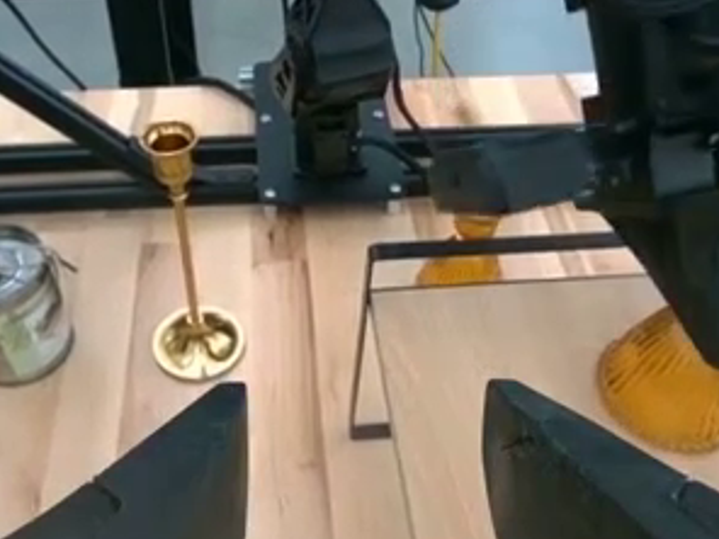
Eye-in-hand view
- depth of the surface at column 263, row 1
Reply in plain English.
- Its depth is about 258.9 centimeters.
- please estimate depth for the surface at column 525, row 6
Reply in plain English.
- Its depth is about 273.6 centimeters.
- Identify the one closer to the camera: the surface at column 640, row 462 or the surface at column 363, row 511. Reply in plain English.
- Closer: the surface at column 640, row 462
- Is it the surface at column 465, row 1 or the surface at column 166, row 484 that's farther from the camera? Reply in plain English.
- The surface at column 465, row 1, it's more distant.
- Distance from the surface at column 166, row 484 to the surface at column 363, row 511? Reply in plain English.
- Straight line: 44.8 centimeters.
